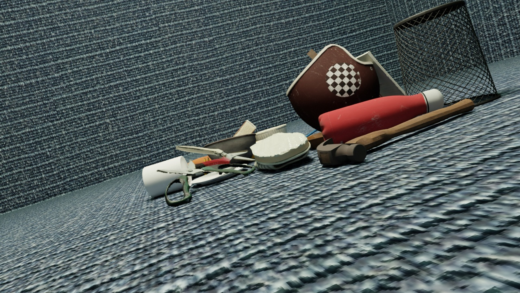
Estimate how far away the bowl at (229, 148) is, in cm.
100.2
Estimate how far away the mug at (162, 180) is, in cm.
87.9
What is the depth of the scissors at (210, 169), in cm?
72.0
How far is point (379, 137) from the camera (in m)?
0.61
